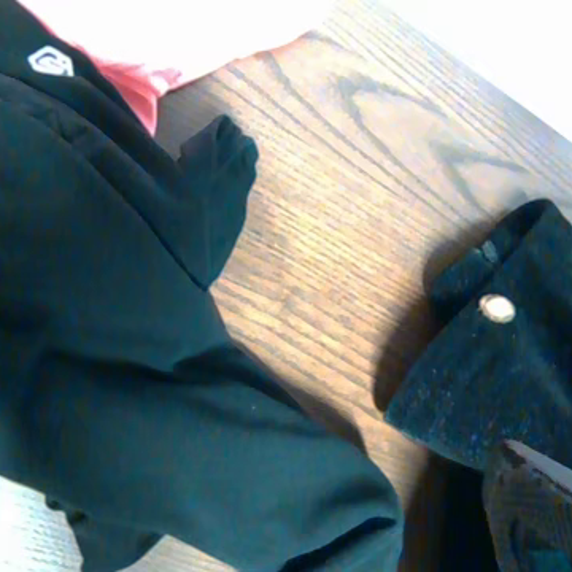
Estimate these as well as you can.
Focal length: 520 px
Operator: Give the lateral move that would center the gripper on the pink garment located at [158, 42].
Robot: left 4.5 centimeters
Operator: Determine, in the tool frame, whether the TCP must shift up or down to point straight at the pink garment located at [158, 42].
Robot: up
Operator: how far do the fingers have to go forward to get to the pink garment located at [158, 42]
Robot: about 29.5 centimeters
